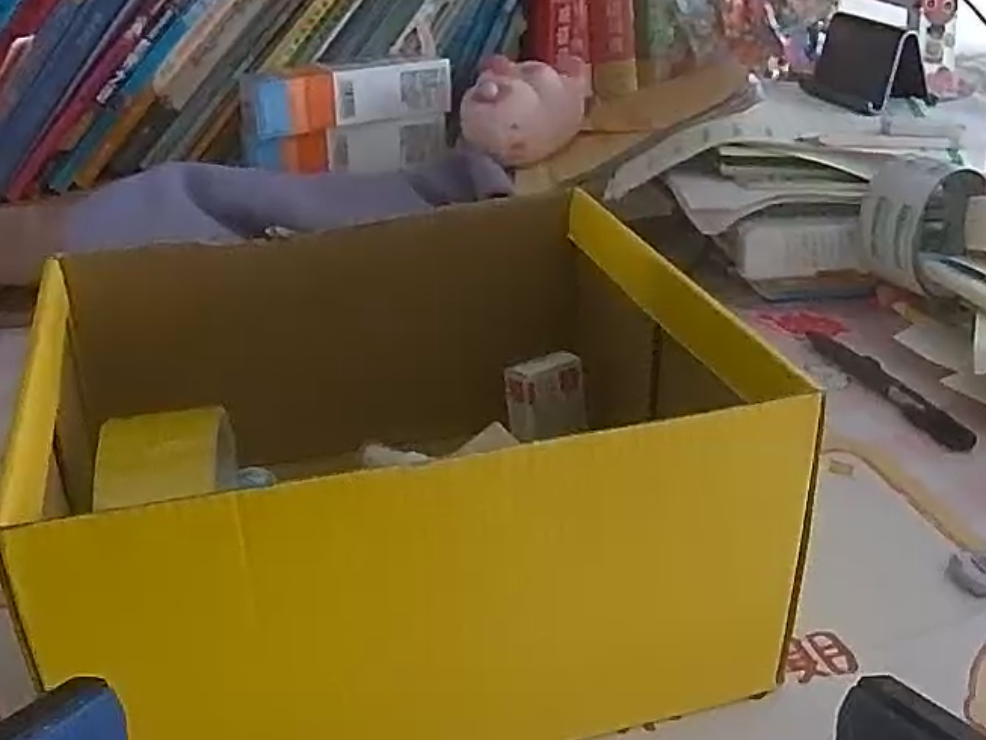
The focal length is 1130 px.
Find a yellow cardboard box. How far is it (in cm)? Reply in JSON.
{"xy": [409, 594], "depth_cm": 31.5}
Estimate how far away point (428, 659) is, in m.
0.328
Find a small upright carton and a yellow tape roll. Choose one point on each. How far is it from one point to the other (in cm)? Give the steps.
Small upright carton: at (548, 393), depth: about 48.4 cm
Yellow tape roll: at (160, 458), depth: about 37.8 cm
Gap across the image: about 14.2 cm
Depth gap = 48.4 - 37.8 = 10.6 cm
Total distance = sqrt(gap across the image^2 + depth gap^2) = sqrt(14.2^2 + 10.6^2) = 17.7 cm
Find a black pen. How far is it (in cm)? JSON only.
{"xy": [893, 393], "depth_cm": 55.9}
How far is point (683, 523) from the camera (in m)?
0.331
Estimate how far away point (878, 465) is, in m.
0.511
